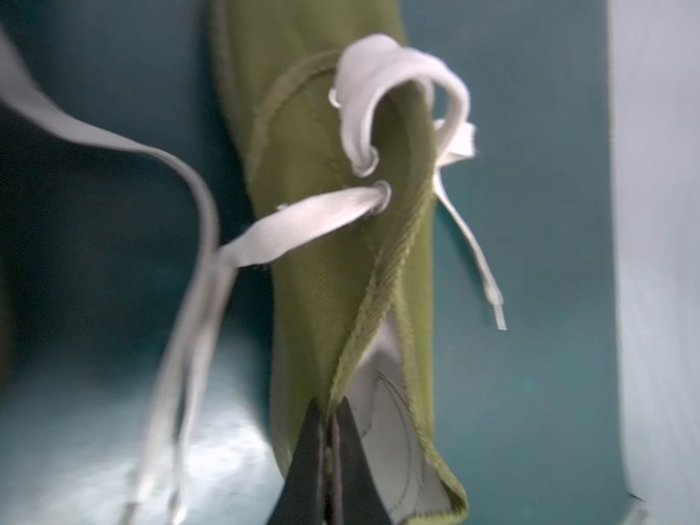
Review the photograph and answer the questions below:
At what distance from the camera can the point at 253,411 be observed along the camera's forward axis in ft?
0.45

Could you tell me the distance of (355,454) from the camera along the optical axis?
7.5 cm

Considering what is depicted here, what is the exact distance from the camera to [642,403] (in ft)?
1.42

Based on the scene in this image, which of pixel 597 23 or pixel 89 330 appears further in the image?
pixel 597 23

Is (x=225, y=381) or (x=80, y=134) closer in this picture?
(x=80, y=134)

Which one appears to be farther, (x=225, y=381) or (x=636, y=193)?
(x=636, y=193)

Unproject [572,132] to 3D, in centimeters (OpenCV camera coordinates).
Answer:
(23.1, -12.8, 32.6)

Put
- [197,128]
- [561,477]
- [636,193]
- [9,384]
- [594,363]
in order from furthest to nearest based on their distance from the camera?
[636,193] → [594,363] → [561,477] → [197,128] → [9,384]

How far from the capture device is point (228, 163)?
0.13 m

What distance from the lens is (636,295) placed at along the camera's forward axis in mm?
432

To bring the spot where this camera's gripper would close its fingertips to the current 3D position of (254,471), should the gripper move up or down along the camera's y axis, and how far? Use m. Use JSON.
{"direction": "down", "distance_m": 0.044}

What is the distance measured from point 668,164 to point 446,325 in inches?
16.55

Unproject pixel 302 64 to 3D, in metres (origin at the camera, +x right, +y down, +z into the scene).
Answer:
(-0.019, -0.072, 0.111)

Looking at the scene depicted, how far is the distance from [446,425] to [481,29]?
280 millimetres

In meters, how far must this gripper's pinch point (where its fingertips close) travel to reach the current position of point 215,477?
0.07

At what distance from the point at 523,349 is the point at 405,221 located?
23.8 centimetres

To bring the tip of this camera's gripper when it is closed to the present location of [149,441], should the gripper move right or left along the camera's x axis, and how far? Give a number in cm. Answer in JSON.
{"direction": "left", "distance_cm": 7.3}

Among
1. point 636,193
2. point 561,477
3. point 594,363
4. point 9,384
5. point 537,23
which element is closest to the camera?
point 9,384

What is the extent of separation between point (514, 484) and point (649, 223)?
377 millimetres

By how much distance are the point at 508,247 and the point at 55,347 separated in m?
0.29

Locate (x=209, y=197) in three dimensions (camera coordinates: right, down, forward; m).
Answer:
(-0.063, -0.027, 0.125)

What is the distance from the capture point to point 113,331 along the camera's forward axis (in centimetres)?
10.6

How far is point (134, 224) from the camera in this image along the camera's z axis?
11.0 cm

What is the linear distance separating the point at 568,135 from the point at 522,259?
6.02 inches

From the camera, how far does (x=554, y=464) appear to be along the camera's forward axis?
0.976 ft

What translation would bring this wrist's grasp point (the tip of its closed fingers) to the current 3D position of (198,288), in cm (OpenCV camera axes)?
(-5.8, -3.8, 2.7)

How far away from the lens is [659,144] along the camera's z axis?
41.2cm
